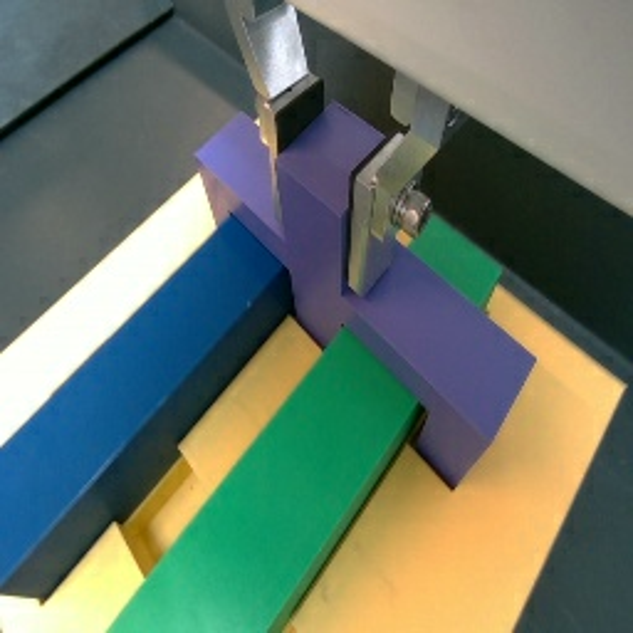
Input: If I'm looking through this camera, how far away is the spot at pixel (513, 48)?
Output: 6.1 centimeters
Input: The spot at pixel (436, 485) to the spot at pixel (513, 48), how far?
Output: 13.0 centimeters
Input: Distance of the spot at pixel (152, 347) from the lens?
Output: 16.0 centimeters
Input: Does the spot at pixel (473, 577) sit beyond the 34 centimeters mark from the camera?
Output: no
